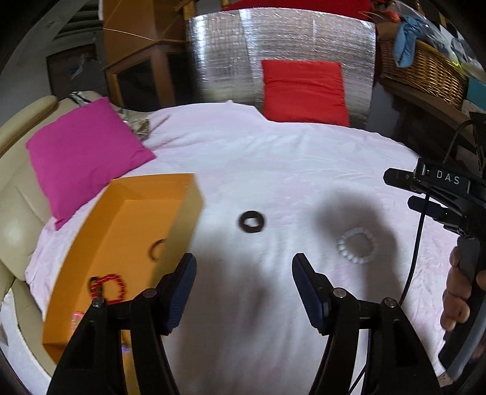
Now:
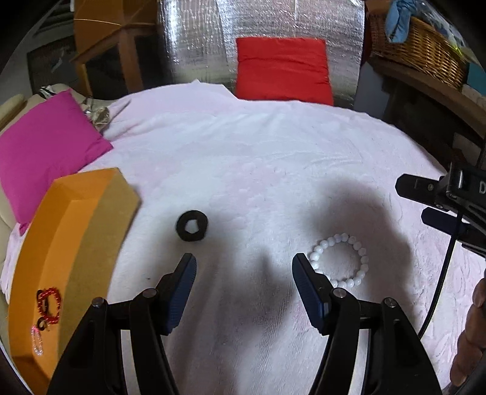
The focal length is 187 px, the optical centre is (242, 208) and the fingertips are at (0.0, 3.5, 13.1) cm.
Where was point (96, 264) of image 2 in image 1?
[177, 250]
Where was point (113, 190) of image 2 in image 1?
[192, 191]
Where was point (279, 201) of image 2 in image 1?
[315, 205]
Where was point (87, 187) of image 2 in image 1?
[151, 189]
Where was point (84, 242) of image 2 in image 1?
[172, 231]
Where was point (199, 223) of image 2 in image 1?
[258, 220]
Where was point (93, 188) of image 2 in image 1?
[159, 189]
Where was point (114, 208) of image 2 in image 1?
[191, 207]
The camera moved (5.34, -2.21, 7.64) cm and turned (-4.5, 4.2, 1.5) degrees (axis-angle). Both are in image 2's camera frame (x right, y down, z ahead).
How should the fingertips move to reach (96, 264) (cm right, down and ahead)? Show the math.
Same point in image 1: (177, 250)
Lens distortion: too large to triangulate
Estimated depth: about 14.6 cm
Right of the camera: about -15.4 cm
Down from the camera: about 5.8 cm
Offset = (right, down, depth) - fingertips = (-15.4, 5.8, 14.6) - (0.0, 3.5, 13.1) = (-15.4, 2.3, 1.5) cm
Would closing now pinch that exact spot? no
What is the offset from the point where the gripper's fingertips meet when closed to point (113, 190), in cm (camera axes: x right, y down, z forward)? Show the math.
Same point in image 1: (192, 191)
Lens distortion: too large to triangulate
Estimated depth: about 17.7 cm
Right of the camera: about -14.8 cm
Down from the camera: about -2.1 cm
Offset = (right, down, depth) - fingertips = (-14.8, -2.1, 17.7) - (0.0, 3.5, 13.1) = (-14.8, -5.6, 4.6) cm
Would closing now pinch that exact spot? no
